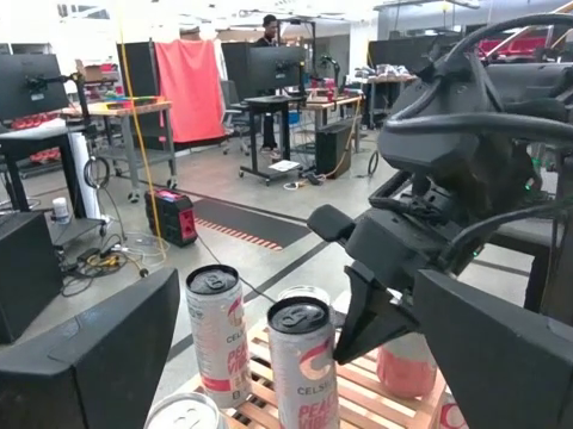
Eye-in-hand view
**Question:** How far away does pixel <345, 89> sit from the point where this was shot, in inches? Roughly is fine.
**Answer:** approximately 218 inches

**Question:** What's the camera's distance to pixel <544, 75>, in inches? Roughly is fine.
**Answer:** approximately 11 inches

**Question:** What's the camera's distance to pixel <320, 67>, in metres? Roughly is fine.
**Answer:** approximately 5.65 metres

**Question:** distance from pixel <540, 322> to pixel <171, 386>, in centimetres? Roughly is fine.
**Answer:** approximately 193 centimetres

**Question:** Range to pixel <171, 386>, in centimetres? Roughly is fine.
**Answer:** approximately 174 centimetres

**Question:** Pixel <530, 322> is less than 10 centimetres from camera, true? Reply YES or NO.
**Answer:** YES

